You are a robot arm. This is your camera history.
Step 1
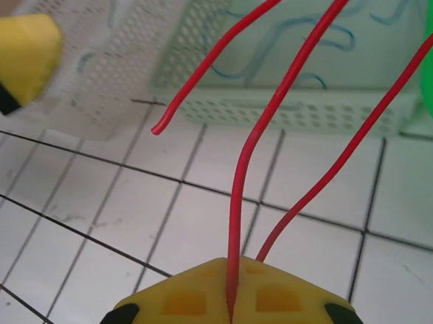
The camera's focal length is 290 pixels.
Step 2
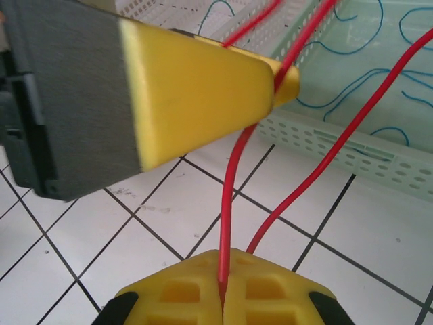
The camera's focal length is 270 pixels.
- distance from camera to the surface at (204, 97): 6.3 cm.
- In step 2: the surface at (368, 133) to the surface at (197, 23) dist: 40.2 cm.
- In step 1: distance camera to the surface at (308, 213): 27.3 cm.
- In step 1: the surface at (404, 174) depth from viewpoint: 25.4 cm.
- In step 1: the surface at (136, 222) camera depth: 34.4 cm.
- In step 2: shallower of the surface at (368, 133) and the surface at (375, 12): The surface at (368, 133).
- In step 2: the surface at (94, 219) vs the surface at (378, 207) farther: The surface at (94, 219).
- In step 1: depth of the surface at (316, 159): 29.2 cm.
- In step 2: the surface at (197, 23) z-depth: 54.0 cm.
